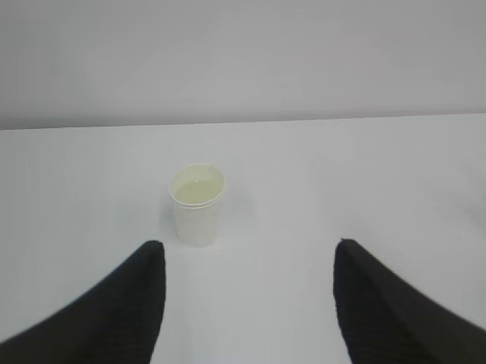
Q1. What depth would a depth sensor at the camera report for the cup?
A1. The camera is 42.3cm from the cup.

Q2. Looking at the cup, how wide is it?
A2. Around 5.2cm, I'd say.

Q3. What would a ruler say the cup is, lengthwise?
A3. Around 9.6cm, longest side.

